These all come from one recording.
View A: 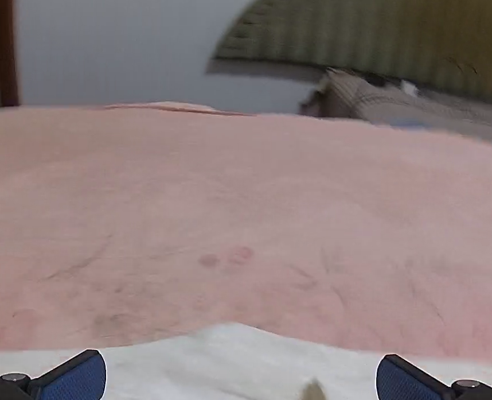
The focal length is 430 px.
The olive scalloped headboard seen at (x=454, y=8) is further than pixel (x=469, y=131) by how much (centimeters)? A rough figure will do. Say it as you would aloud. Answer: Twenty-three centimetres.
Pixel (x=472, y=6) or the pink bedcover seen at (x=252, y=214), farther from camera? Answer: Pixel (x=472, y=6).
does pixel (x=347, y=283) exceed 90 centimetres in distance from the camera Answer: No.
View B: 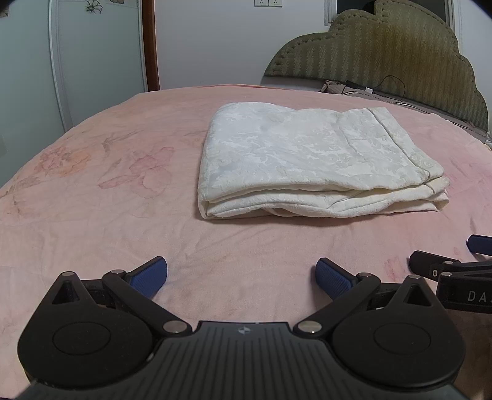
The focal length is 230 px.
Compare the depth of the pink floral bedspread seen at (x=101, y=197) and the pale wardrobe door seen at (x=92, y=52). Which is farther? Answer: The pale wardrobe door.
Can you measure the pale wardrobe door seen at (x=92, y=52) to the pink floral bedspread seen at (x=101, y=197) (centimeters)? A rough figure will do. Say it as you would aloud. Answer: One hundred nine centimetres.
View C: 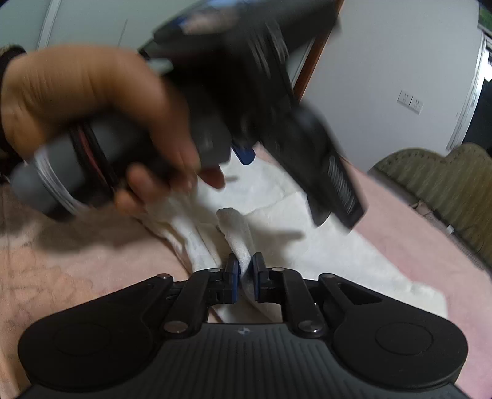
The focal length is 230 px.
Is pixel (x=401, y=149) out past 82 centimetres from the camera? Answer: Yes.
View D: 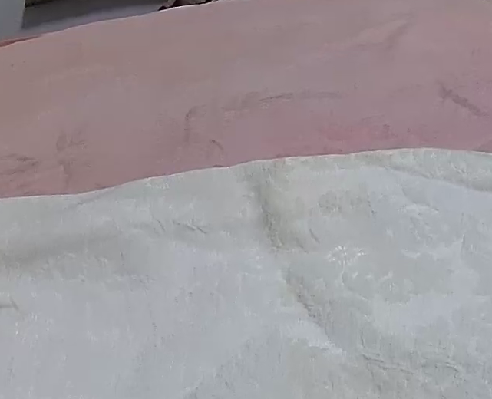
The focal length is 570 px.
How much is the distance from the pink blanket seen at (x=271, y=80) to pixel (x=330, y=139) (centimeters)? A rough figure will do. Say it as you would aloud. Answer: Twelve centimetres.
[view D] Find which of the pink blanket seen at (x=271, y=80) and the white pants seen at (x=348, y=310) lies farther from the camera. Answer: The pink blanket.
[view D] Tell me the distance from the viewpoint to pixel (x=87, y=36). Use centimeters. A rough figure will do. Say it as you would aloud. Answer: Sixty-three centimetres.
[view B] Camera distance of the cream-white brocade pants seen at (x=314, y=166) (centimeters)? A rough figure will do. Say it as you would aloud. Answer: Eighteen centimetres.
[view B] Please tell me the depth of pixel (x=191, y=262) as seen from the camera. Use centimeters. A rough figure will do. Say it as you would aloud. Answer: Fourteen centimetres.
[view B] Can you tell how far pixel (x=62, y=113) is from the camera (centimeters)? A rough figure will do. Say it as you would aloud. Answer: Sixty-five centimetres.
